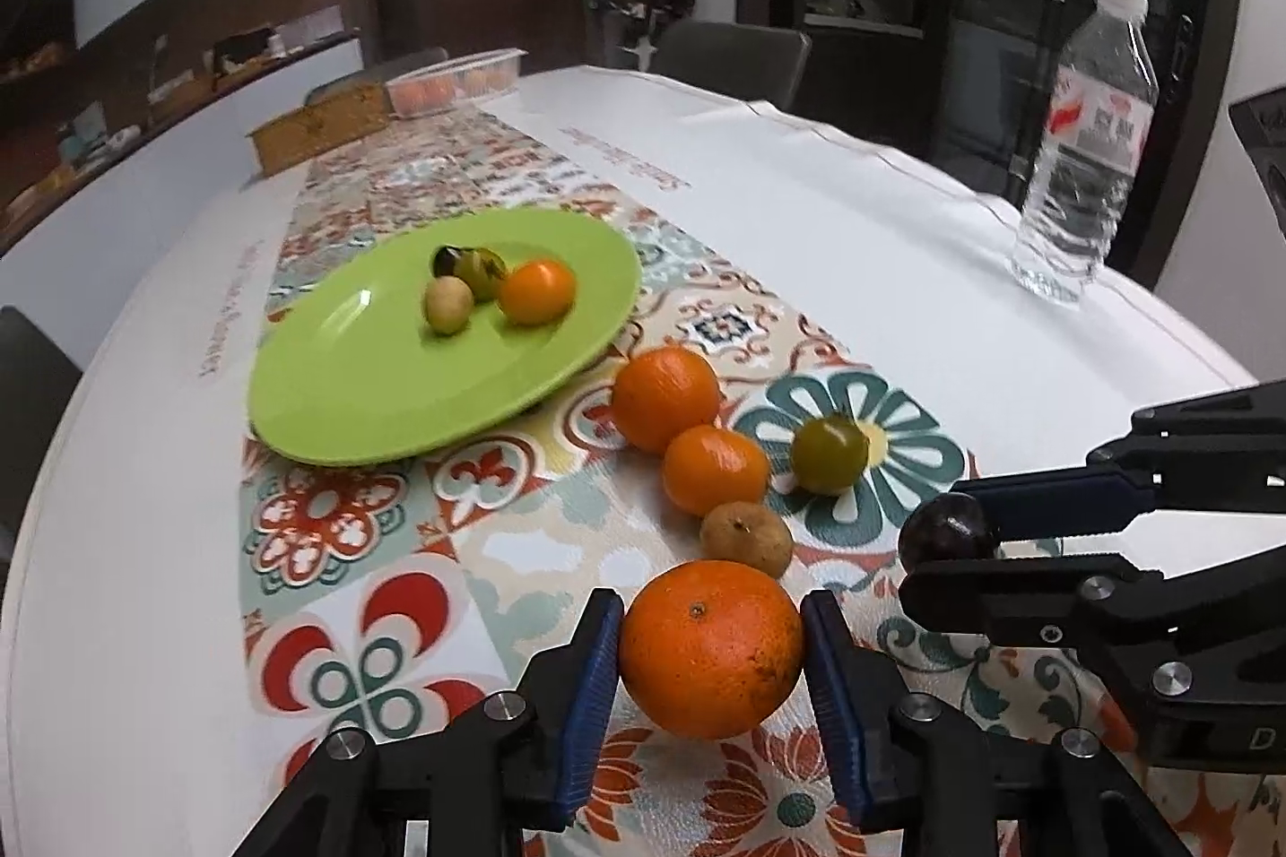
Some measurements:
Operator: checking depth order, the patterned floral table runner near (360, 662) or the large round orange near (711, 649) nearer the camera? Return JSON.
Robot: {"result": "large round orange"}
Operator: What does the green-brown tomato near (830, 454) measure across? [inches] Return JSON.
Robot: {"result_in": 1.1}
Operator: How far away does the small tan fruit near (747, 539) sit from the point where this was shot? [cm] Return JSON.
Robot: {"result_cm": 15.6}
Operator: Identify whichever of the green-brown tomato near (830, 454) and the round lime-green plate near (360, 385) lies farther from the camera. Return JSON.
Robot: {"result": "round lime-green plate"}
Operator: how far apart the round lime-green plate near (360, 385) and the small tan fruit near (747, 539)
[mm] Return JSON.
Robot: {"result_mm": 206}
